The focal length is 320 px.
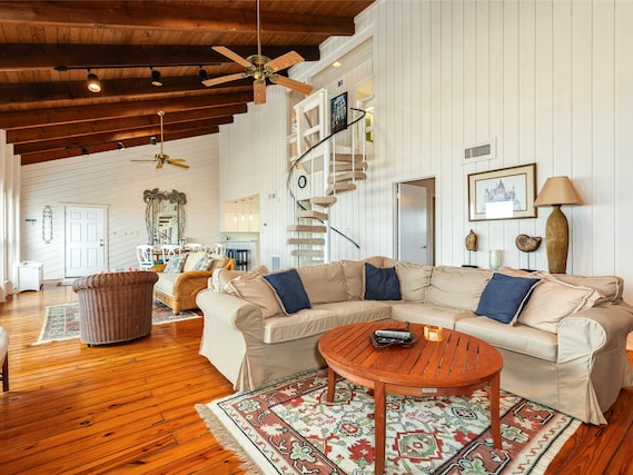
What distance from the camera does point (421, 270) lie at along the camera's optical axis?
3575 mm

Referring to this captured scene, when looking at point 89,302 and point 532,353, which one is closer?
point 532,353

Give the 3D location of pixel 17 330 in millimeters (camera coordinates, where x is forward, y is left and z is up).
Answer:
(4082, 3802, -1188)

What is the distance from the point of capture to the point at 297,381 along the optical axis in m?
2.61

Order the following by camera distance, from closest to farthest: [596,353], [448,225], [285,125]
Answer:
1. [596,353]
2. [448,225]
3. [285,125]

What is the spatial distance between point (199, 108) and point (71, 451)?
7.43m

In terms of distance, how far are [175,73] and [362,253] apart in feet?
15.7

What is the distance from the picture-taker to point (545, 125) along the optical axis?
359 cm

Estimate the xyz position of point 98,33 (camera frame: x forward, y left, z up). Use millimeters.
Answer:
(4273, 2899, 2708)

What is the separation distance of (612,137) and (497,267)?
1696 mm

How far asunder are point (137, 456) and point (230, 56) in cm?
330

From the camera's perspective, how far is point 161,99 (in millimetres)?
6879

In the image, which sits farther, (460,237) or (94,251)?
(94,251)

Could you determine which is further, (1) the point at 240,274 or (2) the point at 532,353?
(1) the point at 240,274

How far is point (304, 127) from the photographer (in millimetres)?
5997

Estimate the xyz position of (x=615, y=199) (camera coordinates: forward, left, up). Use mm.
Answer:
(3158, -2955, 373)

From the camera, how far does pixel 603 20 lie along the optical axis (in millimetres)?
3164

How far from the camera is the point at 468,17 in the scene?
4.19 metres

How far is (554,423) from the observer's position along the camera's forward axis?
1.99 metres

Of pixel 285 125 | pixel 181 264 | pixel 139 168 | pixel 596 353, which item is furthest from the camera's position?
pixel 139 168

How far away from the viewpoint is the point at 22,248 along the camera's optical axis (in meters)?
7.96

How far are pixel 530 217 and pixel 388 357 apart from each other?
294 cm

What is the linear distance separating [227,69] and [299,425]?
21.3ft
